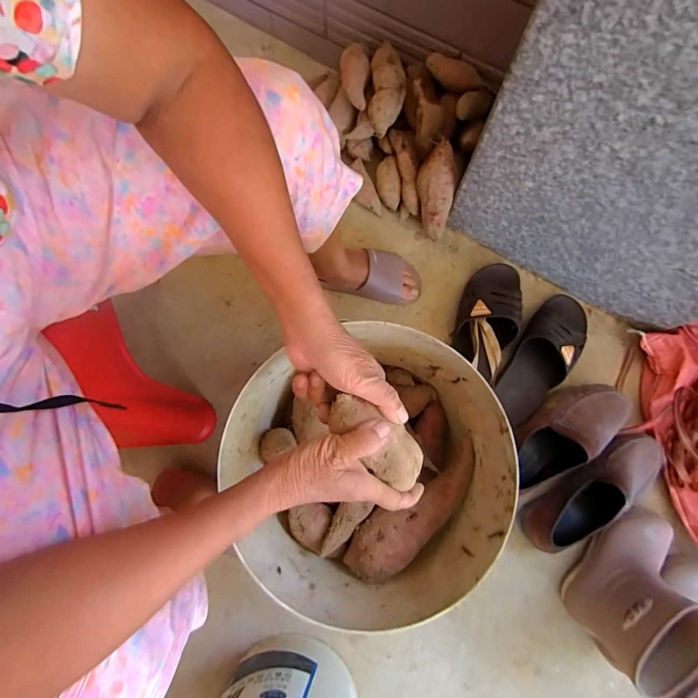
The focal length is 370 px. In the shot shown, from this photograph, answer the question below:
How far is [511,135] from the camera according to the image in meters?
0.508

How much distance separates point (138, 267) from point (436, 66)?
0.648 metres

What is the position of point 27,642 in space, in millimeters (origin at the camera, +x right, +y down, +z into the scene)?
(-174, 158, 202)

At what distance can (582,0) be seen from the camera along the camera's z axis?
1.131ft

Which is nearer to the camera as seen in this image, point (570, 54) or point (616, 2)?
point (616, 2)

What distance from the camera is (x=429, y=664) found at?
623 mm

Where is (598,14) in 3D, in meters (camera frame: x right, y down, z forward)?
(0.231, -0.309, 0.347)

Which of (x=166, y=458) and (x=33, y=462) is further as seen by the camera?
(x=166, y=458)

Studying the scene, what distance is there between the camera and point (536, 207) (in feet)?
1.937

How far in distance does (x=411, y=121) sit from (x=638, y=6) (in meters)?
0.437

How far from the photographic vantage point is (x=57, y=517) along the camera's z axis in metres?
0.290

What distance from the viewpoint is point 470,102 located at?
0.667 metres

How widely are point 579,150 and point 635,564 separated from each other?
587 millimetres

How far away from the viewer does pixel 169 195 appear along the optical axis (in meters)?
0.337

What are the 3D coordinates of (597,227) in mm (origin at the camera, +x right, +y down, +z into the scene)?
(368, -181, 556)

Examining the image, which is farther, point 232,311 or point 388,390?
point 232,311

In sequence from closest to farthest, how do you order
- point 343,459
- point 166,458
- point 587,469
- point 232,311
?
point 343,459, point 587,469, point 166,458, point 232,311

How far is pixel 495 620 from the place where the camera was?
2.076 ft

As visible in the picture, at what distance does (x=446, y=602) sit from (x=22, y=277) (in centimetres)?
48.2

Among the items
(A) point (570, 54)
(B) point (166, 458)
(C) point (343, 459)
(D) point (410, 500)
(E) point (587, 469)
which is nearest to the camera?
(C) point (343, 459)

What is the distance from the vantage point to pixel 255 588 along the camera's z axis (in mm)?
661

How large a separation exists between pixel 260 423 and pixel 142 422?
18.4 cm

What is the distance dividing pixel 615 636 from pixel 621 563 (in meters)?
0.102
